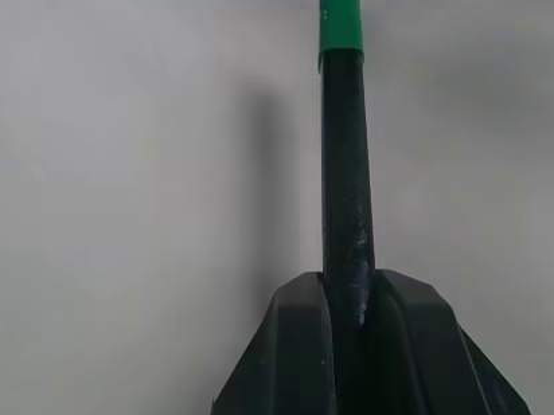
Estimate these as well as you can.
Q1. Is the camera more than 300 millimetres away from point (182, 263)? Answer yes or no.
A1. no

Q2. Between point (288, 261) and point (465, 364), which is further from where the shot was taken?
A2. point (288, 261)

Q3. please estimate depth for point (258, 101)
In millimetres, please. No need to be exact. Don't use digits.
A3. one hundred sixty-four millimetres

